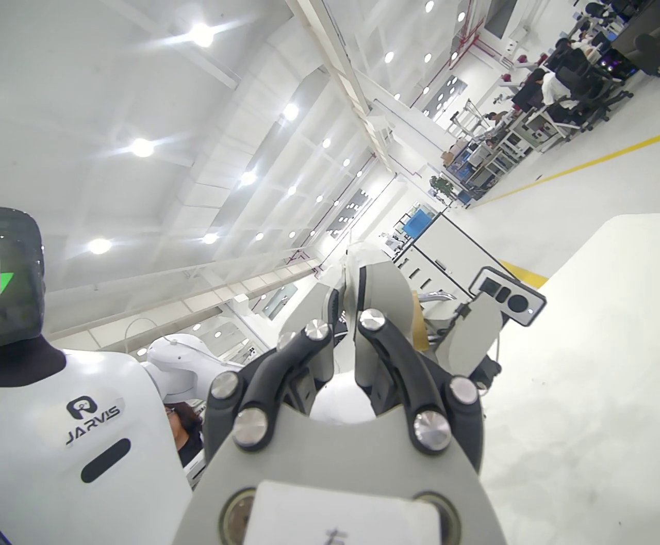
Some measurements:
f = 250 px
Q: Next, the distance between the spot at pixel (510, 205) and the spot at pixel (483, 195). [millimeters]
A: About 1752 millimeters.
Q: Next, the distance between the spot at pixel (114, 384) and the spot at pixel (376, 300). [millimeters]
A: About 471 millimeters.
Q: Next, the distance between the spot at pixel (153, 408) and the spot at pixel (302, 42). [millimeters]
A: About 3734 millimeters.
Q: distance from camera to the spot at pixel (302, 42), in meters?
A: Its depth is about 2.797 meters.
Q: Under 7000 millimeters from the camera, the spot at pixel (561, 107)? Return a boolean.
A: true
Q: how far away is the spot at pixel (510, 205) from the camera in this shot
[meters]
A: 4.255 meters.
